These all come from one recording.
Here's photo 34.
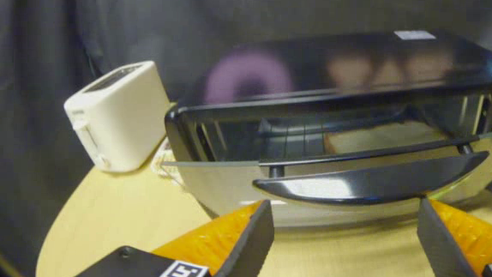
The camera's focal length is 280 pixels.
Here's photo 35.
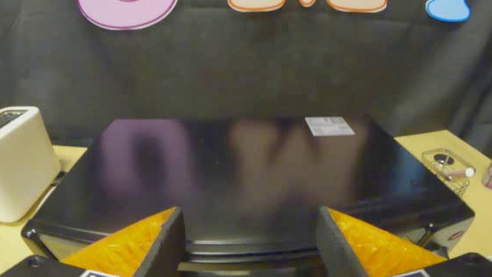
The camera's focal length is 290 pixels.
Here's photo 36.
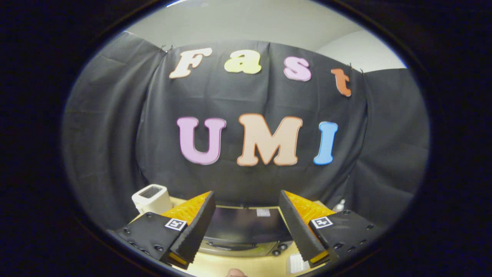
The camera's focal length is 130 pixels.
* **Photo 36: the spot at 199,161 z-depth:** 0.670 m
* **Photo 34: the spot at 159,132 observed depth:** 0.545 m
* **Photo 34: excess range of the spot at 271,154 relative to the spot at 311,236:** 0.068 m
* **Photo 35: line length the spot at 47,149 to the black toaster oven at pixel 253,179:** 0.425 m
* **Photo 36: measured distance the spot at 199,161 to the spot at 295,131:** 0.576 m
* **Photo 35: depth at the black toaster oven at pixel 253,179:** 0.224 m
